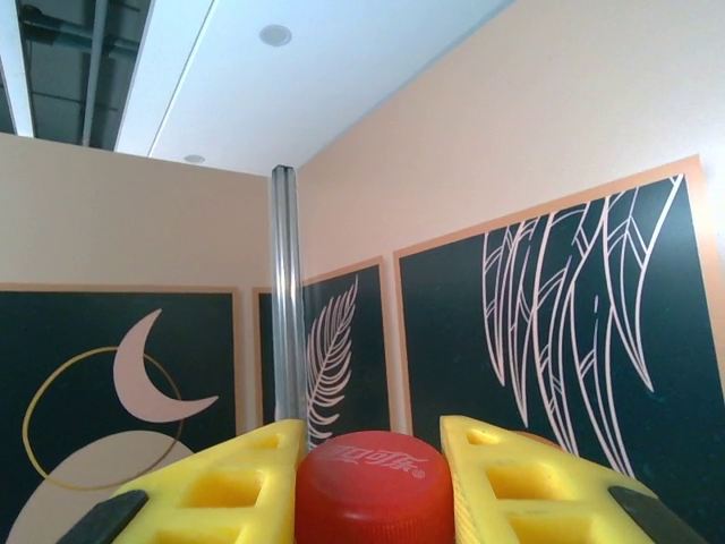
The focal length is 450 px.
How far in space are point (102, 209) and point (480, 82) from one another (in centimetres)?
54.1

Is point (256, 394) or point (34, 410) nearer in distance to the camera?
point (34, 410)

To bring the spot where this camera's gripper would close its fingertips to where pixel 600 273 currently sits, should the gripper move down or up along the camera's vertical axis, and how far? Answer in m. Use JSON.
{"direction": "up", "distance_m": 0.037}

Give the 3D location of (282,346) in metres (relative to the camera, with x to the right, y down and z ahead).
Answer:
(-0.132, 0.115, 0.741)

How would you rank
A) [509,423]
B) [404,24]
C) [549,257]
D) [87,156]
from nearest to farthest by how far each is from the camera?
1. [549,257]
2. [509,423]
3. [404,24]
4. [87,156]

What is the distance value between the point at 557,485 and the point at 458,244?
412 millimetres

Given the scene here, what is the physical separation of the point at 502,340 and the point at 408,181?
226mm

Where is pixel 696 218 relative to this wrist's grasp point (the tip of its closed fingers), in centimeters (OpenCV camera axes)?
(21.9, -7.3, 20.0)

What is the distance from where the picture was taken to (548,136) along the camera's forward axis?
386 millimetres

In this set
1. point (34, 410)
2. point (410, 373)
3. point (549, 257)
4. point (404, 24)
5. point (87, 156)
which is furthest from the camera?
point (87, 156)

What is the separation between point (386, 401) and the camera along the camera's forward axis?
56.2cm

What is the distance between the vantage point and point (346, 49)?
1.652 feet

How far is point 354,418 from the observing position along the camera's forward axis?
24.45 inches

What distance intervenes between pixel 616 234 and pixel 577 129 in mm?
95

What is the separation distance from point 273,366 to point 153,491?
702 millimetres

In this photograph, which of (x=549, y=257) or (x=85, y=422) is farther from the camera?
(x=85, y=422)

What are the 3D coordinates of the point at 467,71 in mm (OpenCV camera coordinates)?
(111, -216, 471)

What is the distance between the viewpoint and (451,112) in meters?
0.487

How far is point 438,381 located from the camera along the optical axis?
487mm

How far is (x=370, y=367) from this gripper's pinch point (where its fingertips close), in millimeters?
506

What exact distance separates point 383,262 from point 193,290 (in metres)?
0.316

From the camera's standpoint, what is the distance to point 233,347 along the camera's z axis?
0.713m

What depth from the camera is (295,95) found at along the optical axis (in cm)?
58.7

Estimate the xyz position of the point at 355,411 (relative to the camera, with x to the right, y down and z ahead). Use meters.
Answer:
(-0.010, 0.187, 0.619)

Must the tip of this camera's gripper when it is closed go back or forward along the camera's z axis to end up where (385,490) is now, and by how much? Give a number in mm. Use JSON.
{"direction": "back", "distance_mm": 18}

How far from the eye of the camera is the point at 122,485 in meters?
0.598
